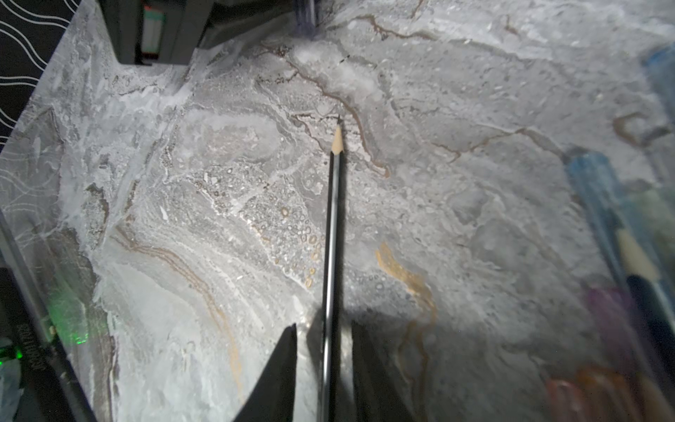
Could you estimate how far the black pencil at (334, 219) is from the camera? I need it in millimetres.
105 millimeters
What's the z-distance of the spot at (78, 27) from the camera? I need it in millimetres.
244 millimeters
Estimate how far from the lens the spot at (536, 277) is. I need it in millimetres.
80 millimeters
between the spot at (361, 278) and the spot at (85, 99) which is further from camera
the spot at (85, 99)
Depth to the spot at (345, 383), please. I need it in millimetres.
94 millimeters
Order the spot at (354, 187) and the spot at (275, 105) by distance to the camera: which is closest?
the spot at (354, 187)
